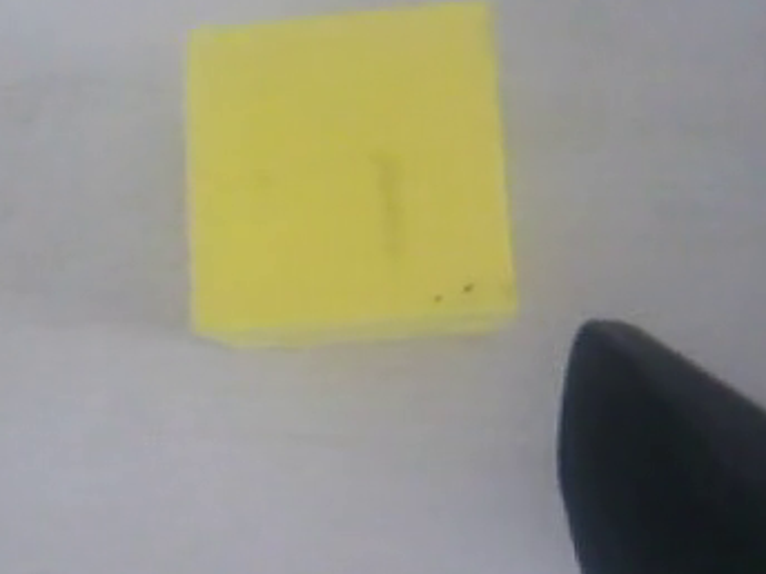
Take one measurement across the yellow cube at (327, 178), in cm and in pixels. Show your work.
True span ≈ 6.2 cm
Endpoints: (191, 190), (502, 164)
Span in the image = √((502 - 191)² + (190 - 164)²) = 312 px
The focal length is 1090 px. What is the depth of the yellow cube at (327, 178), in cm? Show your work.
Depth = focal length · true span / span in the image = 1090 · 6.2 / 312 = 21.7 cm
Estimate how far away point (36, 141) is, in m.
0.292
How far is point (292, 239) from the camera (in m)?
0.215
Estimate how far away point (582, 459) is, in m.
0.108
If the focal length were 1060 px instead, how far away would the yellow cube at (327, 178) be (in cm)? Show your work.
Depth = focal length · true span / span in the image = 1060 · 6.2 / 312 = 21.1 cm
